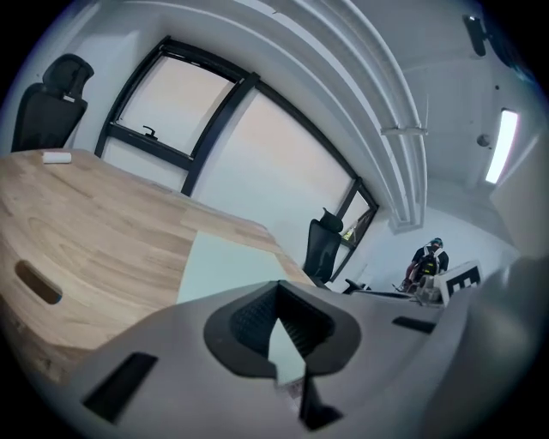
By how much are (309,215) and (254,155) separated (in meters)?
0.903

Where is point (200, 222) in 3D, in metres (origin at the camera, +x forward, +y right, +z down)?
(0.474, -0.301, 0.013)

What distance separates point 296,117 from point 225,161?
78.7 centimetres

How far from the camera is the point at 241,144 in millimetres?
984

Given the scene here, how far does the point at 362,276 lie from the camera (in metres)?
1.234

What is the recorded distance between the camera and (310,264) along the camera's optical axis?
105.0 cm

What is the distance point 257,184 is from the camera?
1.163 metres

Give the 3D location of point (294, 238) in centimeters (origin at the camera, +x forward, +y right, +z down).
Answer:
(155.6, 22.6, 24.0)

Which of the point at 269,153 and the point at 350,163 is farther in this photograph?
the point at 350,163

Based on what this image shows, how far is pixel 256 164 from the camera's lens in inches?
43.00

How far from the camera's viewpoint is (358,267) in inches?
80.40

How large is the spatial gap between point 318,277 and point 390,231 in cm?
193.0

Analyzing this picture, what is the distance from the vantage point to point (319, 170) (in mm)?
1352

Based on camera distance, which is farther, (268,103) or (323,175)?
(323,175)

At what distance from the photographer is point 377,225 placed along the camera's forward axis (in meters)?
1.911

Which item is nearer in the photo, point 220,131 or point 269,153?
point 220,131

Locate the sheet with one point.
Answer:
(227, 267)

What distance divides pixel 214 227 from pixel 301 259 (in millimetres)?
1467
